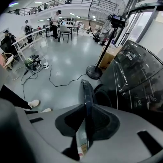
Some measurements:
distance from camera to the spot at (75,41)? 209.6 centimeters.
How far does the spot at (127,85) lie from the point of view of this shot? 8.5 centimeters.
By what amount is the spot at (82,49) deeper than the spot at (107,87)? 146.6 centimeters.
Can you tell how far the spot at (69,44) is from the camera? 178.3 centimeters.
